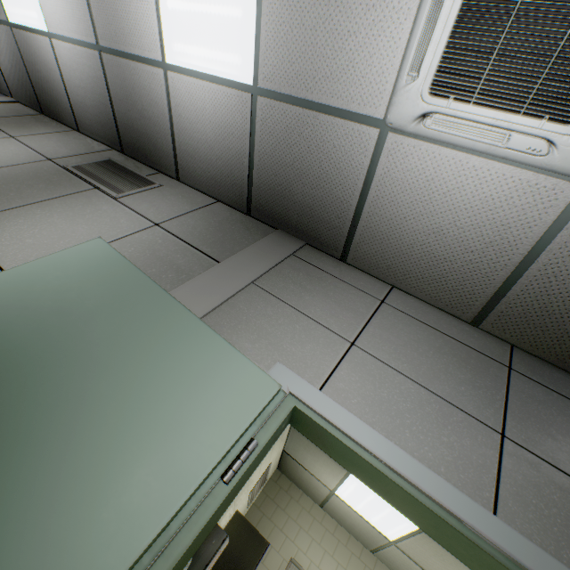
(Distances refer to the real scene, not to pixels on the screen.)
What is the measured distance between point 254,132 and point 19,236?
188 centimetres

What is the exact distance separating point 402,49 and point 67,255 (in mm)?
2098

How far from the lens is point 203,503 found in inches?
40.5

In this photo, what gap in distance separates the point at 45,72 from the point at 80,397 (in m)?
4.56

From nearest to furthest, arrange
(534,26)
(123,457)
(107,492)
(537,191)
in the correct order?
(107,492)
(123,457)
(534,26)
(537,191)

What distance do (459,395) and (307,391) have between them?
2.70 ft

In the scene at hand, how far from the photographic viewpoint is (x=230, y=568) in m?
3.33

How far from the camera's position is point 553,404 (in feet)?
5.06

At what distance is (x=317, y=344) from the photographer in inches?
65.0

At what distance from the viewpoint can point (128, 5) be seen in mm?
2334

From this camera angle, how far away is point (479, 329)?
1.91 meters

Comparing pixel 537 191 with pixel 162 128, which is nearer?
pixel 537 191

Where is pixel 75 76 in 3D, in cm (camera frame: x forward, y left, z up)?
(325, 239, 238)

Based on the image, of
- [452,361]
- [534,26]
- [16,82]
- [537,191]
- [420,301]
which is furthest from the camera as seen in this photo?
[16,82]

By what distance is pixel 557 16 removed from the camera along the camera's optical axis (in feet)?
3.58

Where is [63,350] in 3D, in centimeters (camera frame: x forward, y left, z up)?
(122, 95, -28)

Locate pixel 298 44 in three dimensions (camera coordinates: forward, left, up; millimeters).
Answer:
(1725, -84, 1452)

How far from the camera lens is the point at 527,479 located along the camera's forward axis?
1.24 m

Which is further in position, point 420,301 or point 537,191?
point 420,301

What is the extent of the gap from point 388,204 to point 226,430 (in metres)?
1.61

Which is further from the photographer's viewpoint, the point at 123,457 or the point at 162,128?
the point at 162,128

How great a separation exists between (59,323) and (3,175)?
2.47m

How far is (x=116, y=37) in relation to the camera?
8.50 feet
